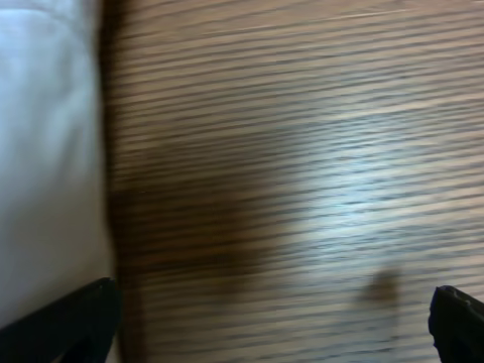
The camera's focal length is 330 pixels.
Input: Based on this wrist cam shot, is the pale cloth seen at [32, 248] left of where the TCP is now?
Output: Yep.
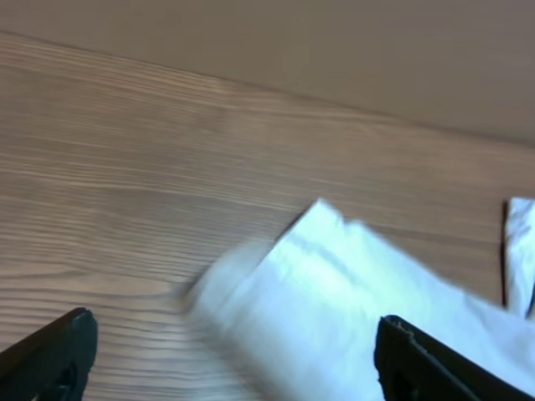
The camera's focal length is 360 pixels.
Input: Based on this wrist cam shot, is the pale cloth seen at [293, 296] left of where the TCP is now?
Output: Nope.
